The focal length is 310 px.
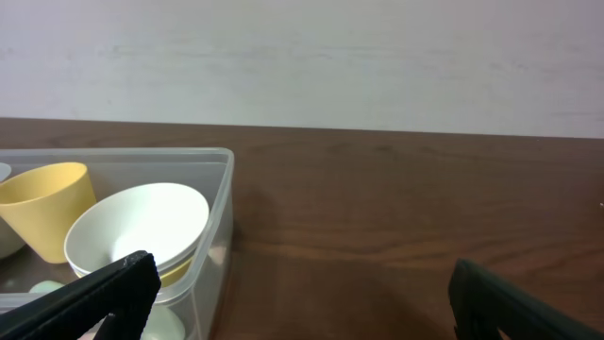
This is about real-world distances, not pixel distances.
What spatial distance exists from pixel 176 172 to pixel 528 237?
0.401 m

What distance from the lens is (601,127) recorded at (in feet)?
1.872

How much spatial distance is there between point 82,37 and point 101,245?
0.474 meters

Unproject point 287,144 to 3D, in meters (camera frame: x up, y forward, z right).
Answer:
(0.045, 0.555, -0.021)

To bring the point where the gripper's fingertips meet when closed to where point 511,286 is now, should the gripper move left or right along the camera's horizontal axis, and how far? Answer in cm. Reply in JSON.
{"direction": "right", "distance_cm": 5.2}

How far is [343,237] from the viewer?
34.9cm

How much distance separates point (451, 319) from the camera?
0.262 m

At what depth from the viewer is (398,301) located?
27.7cm

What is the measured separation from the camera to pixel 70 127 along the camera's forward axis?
0.622 metres

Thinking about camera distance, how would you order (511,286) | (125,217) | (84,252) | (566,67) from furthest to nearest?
(566,67) → (125,217) → (84,252) → (511,286)

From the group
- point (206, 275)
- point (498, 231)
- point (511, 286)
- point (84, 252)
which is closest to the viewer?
point (511, 286)

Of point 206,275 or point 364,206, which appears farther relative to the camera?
point 364,206

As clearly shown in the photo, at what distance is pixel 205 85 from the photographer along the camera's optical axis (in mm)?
587

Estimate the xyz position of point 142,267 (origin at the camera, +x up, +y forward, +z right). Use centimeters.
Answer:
(-2.9, 8.8, -4.5)

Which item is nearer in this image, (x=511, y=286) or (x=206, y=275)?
(x=511, y=286)

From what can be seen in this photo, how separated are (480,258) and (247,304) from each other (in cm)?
24.4

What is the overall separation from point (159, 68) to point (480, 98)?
602mm

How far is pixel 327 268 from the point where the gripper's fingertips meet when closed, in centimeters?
22.7

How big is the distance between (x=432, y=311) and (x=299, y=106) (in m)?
0.425

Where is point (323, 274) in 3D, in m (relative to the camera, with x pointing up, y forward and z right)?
(-0.105, 0.304, 0.024)

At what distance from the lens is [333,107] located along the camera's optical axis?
0.590m

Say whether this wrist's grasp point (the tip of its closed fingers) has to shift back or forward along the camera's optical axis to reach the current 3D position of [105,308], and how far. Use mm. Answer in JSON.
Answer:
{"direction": "back", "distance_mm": 22}

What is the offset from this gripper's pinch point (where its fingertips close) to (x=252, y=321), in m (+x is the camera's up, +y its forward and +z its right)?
(-0.096, 0.166, -0.040)

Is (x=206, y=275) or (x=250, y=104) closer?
(x=206, y=275)

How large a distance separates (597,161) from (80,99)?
0.962 meters

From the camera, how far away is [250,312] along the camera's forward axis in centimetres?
26.8

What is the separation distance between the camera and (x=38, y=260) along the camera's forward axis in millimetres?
316
